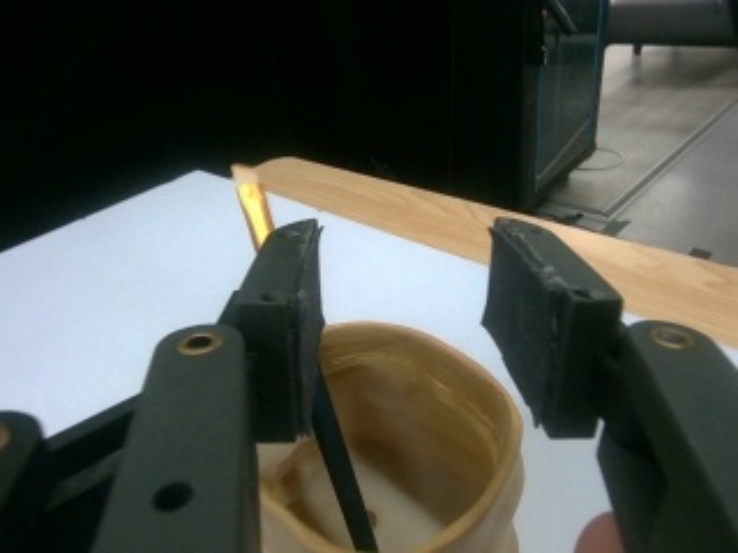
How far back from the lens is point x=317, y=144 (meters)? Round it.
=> roughly 1.45 meters
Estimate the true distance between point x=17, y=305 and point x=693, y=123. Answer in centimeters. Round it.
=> roughly 261 centimeters
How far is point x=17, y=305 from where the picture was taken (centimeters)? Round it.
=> roughly 35 centimeters
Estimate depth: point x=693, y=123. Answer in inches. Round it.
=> roughly 87 inches
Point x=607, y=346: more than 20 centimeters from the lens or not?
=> no
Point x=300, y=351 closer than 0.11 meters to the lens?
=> yes
